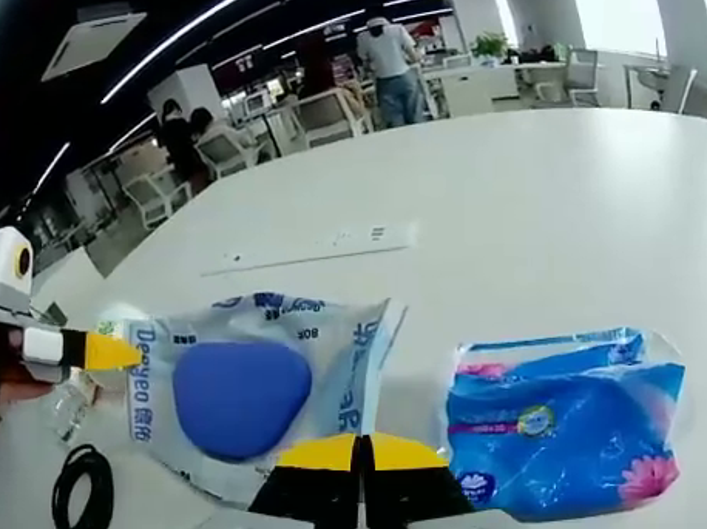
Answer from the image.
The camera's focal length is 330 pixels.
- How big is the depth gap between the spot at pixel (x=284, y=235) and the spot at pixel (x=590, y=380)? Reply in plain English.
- Something like 12.6 inches.
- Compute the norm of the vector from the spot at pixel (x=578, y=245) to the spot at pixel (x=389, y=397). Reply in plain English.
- Roughly 8.2 inches in a straight line.
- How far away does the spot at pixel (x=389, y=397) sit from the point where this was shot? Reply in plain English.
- That's 7.3 inches.
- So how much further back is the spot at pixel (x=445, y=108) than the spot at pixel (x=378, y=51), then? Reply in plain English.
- That's about 19.5 inches.
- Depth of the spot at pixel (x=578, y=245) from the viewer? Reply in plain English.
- That's 9.4 inches.
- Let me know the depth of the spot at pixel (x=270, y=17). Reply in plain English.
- It's roughly 160.0 inches from the lens.
